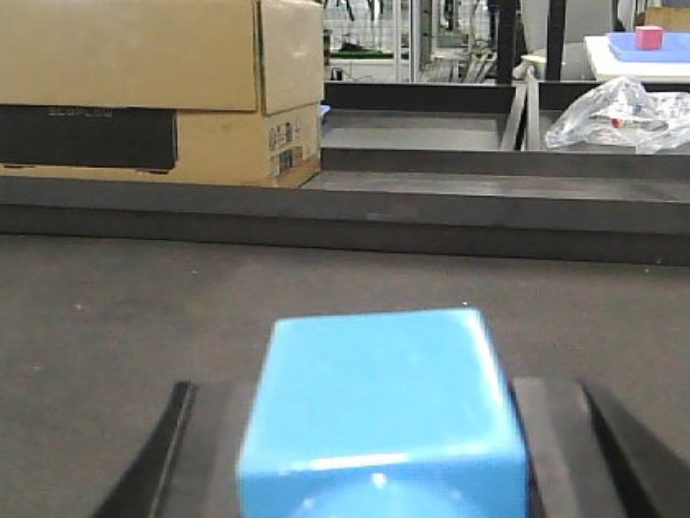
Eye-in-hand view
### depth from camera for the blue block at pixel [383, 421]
89 mm

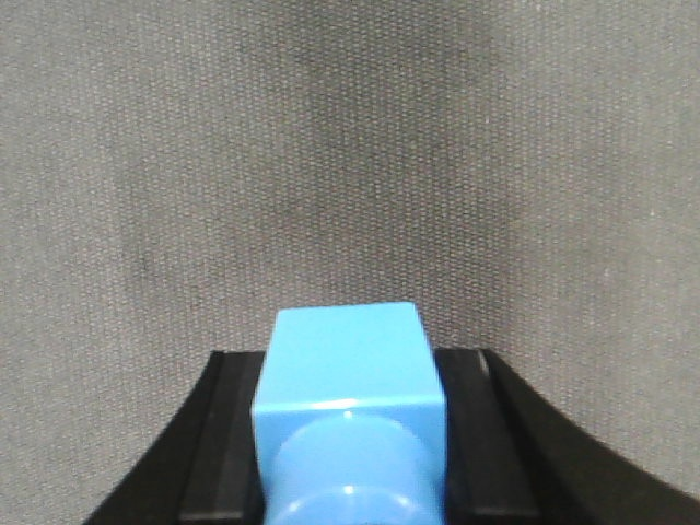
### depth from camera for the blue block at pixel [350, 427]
79 mm

